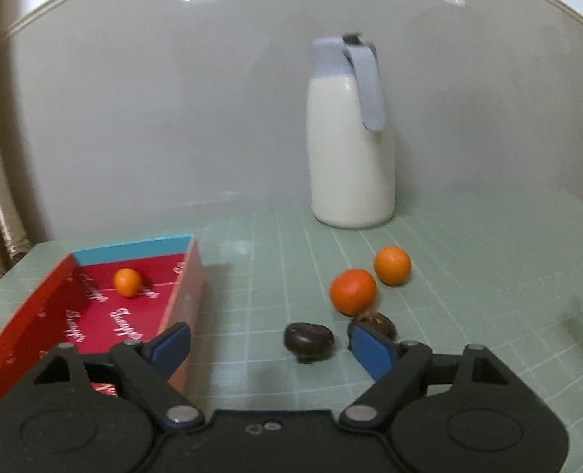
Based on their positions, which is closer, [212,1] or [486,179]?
[212,1]

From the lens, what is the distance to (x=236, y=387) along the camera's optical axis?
193mm

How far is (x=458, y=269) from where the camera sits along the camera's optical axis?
0.984ft

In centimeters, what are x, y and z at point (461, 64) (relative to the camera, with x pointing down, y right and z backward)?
(-33.7, 33.3, -44.8)

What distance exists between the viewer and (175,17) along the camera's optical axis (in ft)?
1.301

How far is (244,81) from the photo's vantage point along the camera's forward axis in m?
0.457

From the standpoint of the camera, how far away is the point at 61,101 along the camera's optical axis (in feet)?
1.402

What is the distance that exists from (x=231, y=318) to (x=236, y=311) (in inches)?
0.43

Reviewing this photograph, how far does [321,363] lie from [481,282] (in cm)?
19.4

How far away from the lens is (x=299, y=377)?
0.198m

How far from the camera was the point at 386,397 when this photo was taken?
2.54 inches

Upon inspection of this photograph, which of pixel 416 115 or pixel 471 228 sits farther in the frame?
pixel 416 115

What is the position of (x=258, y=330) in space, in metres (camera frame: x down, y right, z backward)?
(0.079, -0.027, -0.248)

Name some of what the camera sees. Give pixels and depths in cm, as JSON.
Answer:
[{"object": "green gridded mat", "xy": [464, 305], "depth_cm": 24.5}, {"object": "red box", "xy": [33, 325], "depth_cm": 19.8}, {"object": "tall cream flask", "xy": [352, 142], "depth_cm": 35.5}]

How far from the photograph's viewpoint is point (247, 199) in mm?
538

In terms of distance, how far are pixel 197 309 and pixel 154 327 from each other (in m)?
0.045

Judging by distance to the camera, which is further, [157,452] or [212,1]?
[212,1]

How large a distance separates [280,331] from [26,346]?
239 millimetres
